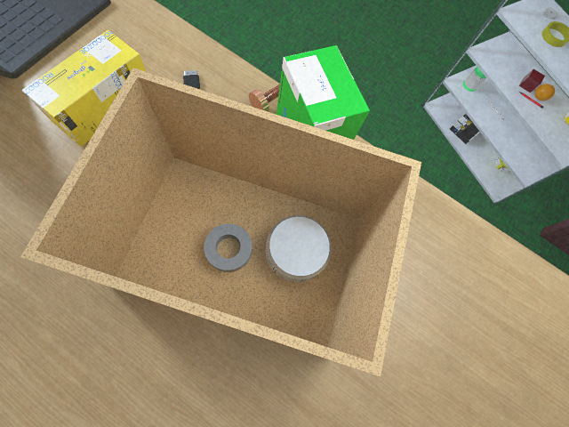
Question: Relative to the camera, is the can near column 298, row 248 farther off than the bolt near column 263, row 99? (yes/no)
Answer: no

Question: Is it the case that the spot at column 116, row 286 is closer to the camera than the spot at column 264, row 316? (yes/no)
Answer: yes

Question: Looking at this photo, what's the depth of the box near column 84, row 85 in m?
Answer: 0.433

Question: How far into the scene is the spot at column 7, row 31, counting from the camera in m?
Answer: 0.517

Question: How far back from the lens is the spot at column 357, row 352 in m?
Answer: 0.308

